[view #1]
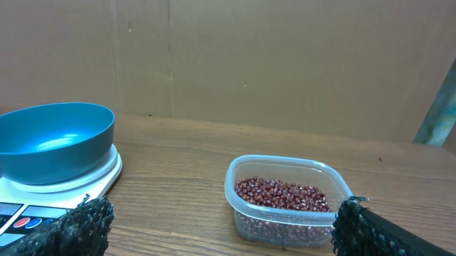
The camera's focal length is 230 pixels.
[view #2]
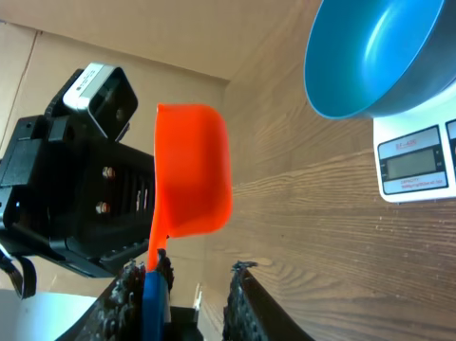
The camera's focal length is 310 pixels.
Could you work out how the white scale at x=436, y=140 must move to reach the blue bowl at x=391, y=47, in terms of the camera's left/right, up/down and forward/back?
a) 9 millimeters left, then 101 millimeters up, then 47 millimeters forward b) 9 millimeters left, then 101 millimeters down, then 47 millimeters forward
a)
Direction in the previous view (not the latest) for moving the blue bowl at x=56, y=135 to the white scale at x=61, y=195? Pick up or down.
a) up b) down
b)
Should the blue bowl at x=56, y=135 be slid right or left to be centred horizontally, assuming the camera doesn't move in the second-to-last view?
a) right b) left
a)
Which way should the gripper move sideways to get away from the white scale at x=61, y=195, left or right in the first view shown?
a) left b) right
b)
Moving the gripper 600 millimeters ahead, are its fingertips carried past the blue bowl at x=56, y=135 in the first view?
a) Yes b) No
a)
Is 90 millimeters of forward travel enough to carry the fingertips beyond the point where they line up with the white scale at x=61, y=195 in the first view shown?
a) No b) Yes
a)
